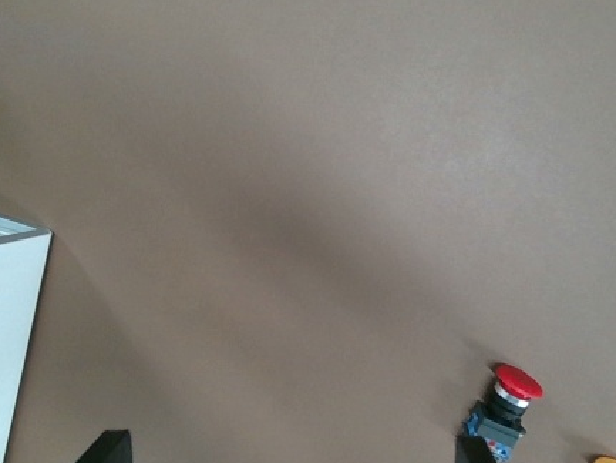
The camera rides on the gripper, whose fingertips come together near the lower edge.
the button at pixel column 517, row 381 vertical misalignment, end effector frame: down 7.5 cm
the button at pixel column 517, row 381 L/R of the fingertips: right
